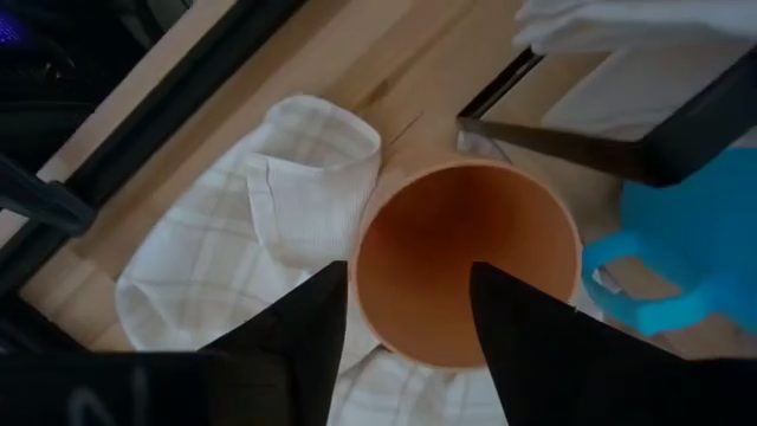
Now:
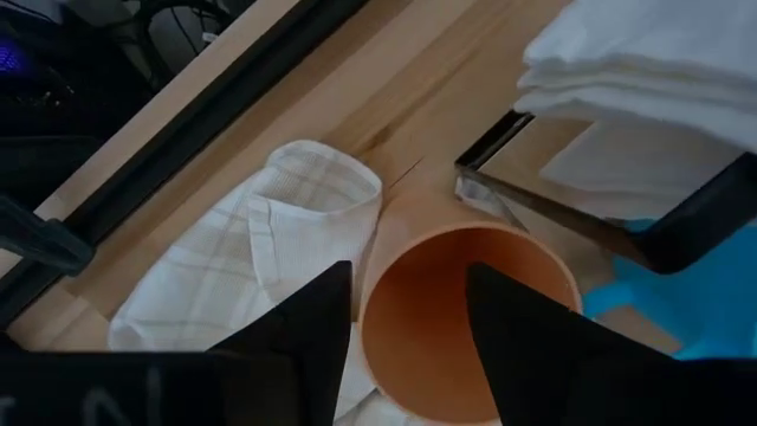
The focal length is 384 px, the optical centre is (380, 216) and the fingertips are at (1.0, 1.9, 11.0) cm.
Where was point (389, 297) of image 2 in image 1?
[387, 250]
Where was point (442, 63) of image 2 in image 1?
[442, 10]
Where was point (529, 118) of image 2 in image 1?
[531, 65]
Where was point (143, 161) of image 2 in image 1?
[140, 119]
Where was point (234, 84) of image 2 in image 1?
[230, 35]
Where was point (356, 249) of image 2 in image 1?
[355, 205]
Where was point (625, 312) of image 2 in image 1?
[629, 264]
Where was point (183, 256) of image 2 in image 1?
[184, 216]
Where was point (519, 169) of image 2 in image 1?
[522, 119]
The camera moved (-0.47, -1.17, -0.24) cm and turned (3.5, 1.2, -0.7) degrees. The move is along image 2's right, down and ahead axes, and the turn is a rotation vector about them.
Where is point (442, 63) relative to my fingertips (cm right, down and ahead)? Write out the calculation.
In image 1: (442, 10)
Lens distortion: small
With the camera's turn undone = (442, 10) rotated by (-3.5, -1.2, 0.7) degrees = (434, 41)
Parallax in y = 41 - 63 = -22 px
Pixels from centre = 41 - 216 = -175 px
Depth = (focal length * move down - pixels from centre * move ahead) / parallax = (384 * (-1.17) - (-175) * (-0.24)) / (-22) = (-449.28 - 42) / (-22) = -491.28 / (-22) = 22.3 cm
Right of the camera = (x - centre x) * depth / focal length = (442 - 380) * 22.3 / 384 = 3.6 cm
Down from the camera = (y - centre y) * depth / focal length = (63 - 216) * 22.3 / 384 = -8.9 cm
From the fingertips = (right, down, depth) - fingertips = (3.6, -8.9, 22.3) - (1.0, 1.9, 11.0) = (2.6, -10.8, 11.3) cm
Would the fingertips close on that exact spot? no
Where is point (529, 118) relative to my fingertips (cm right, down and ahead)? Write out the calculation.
In image 1: (531, 65)
Lens distortion: small
With the camera's turn undone = (531, 65) rotated by (-3.5, -1.2, 0.7) degrees = (520, 94)
Parallax in y = 94 - 118 = -24 px
Pixels from centre = 94 - 216 = -122 px
Depth = (focal length * move down - pixels from centre * move ahead) / parallax = (384 * (-1.17) - (-122) * (-0.24)) / (-24) = (-449.28 - 29.28) / (-24) = -478.56 / (-24) = 19.9 cm
Right of the camera = (x - centre x) * depth / focal length = (529 - 380) * 19.9 / 384 = 7.7 cm
Down from the camera = (y - centre y) * depth / focal length = (118 - 216) * 19.9 / 384 = -5.1 cm
From the fingertips = (right, down, depth) - fingertips = (7.7, -5.1, 19.9) - (1.0, 1.9, 11.0) = (6.7, -7.0, 8.9) cm
Would the fingertips close on that exact spot? no
